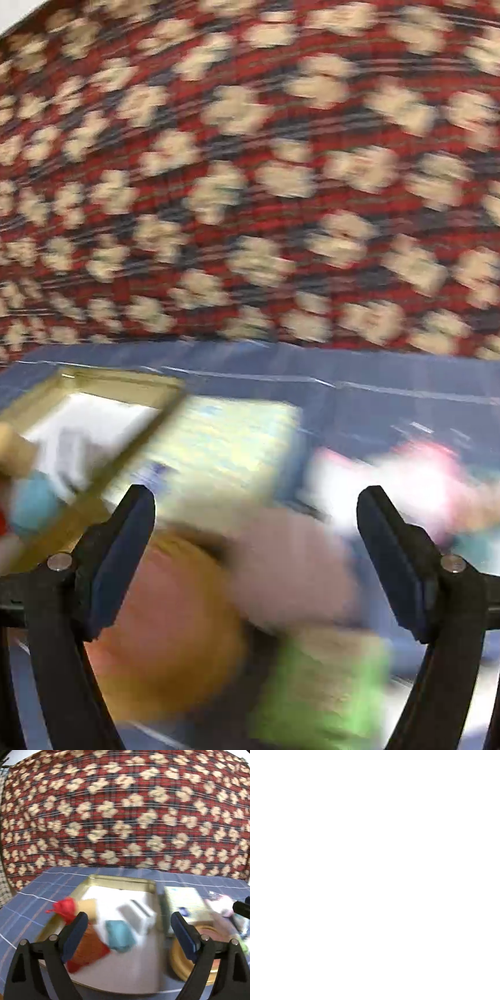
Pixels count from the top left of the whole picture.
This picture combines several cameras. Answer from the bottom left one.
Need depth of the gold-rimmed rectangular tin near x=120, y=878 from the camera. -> The gold-rimmed rectangular tin near x=120, y=878 sits about 345 mm away.
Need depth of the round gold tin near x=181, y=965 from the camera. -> The round gold tin near x=181, y=965 sits about 109 mm away.
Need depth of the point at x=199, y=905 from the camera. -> The point at x=199, y=905 sits about 213 mm away.
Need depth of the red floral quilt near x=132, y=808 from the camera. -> The red floral quilt near x=132, y=808 sits about 392 mm away.
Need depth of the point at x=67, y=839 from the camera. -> The point at x=67, y=839 sits about 464 mm away.
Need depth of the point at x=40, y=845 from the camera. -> The point at x=40, y=845 sits about 508 mm away.
